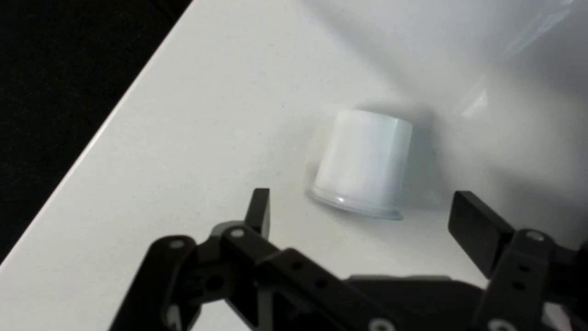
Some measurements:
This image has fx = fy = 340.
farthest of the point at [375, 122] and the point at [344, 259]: The point at [344, 259].
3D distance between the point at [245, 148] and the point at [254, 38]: 2.3 in.
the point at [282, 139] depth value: 7.3 in.
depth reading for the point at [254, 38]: 6.8 in.
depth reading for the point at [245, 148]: 7.3 in.
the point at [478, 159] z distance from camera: 8.0 in.
